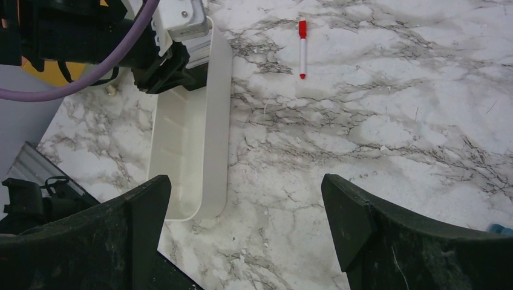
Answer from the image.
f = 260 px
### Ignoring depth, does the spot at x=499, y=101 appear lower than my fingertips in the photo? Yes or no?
No.

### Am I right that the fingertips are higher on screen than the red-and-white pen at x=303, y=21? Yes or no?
No.

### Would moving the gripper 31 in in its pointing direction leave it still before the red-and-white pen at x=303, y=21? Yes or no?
No.

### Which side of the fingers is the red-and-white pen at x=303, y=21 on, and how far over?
Estimate: 8.8 cm right.

